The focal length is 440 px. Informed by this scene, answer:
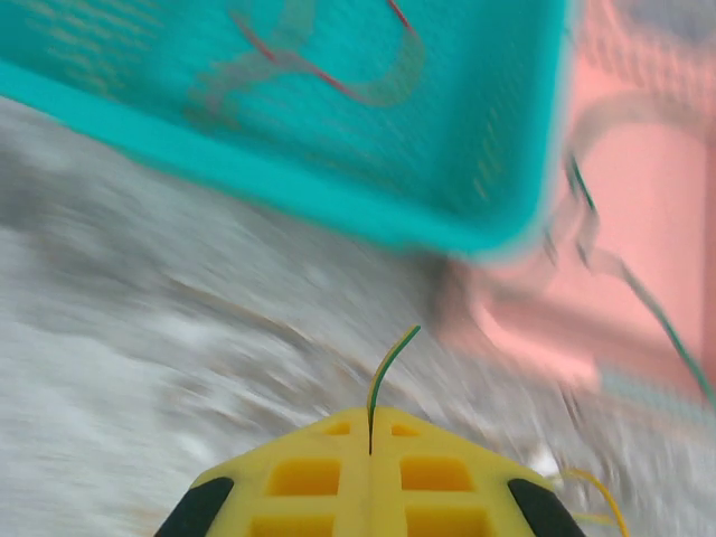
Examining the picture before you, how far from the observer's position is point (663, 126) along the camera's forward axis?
1.205 feet

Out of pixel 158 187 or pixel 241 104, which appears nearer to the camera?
pixel 158 187

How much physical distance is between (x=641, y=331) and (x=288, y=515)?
315mm

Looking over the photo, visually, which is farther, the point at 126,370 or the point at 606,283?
the point at 606,283

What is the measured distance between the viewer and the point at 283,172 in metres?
0.173

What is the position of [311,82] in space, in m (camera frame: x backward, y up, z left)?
(-0.314, 0.134, 0.037)

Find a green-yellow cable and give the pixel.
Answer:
[380,371]

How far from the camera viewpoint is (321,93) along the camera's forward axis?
0.312 metres

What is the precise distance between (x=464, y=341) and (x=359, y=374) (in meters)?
0.070

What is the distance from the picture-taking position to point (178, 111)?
285mm

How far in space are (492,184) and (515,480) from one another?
177 mm

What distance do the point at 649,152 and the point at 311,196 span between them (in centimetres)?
31.9

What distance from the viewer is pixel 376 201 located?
176 millimetres

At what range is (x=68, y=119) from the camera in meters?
0.166

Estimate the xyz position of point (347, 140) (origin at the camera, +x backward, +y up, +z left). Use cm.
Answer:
(-30.4, 8.9, 1.1)

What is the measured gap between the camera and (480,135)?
10.09 inches

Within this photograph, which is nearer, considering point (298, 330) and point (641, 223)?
point (298, 330)

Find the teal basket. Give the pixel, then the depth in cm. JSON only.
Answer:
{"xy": [280, 179], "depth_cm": 17.3}

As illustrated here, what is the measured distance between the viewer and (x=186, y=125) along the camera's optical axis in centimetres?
28.3
